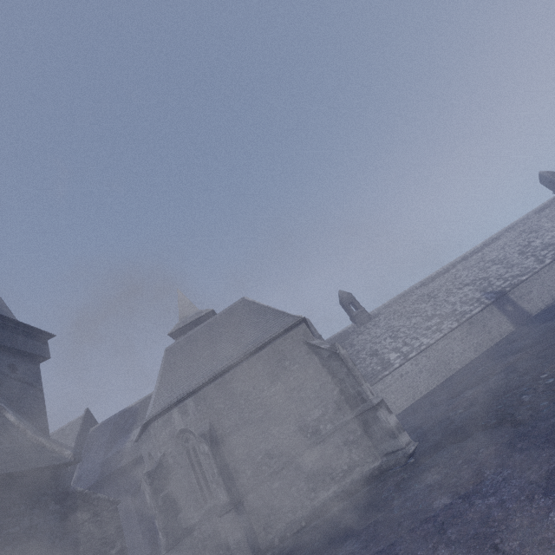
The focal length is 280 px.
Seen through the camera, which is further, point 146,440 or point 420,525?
point 146,440

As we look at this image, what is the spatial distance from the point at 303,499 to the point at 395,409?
44.9ft

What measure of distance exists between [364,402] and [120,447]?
17741 millimetres

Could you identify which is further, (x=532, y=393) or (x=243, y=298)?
(x=243, y=298)

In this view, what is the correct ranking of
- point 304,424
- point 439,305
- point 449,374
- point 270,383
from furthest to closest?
point 439,305
point 449,374
point 270,383
point 304,424

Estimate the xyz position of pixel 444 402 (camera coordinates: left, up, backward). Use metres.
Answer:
(-10.06, -7.55, -16.72)

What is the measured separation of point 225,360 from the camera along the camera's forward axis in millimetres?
15609

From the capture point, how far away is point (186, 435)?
47.8 feet

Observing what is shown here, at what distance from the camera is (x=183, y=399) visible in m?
14.9

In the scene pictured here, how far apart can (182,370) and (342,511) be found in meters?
10.9

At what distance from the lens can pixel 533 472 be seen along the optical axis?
20.7 feet

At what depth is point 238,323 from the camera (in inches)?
703

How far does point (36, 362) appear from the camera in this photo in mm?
15688

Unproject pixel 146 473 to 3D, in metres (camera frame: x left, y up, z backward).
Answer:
(6.20, -9.33, -13.19)

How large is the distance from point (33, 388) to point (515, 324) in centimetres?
3592

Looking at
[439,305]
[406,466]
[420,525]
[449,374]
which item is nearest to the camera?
[420,525]

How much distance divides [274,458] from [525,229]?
4073 cm

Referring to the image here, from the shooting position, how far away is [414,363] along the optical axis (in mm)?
24203

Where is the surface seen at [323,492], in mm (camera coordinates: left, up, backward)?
(-2013, -9311, -12039)

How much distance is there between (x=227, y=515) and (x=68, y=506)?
589cm

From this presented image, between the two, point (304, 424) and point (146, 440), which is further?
point (146, 440)

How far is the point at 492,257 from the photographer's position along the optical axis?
32.6 m

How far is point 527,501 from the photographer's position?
5.62 m
